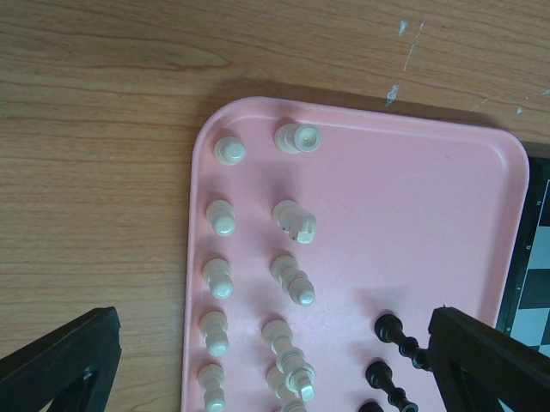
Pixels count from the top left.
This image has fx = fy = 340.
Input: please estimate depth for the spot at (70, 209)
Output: 6.7 inches
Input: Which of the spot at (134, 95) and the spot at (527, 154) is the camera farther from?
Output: the spot at (527, 154)
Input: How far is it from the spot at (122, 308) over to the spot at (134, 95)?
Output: 4.6 inches
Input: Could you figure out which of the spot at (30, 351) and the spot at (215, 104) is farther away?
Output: the spot at (215, 104)
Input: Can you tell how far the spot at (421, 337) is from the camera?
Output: 9.5 inches
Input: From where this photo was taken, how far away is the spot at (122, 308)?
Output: 7.4 inches
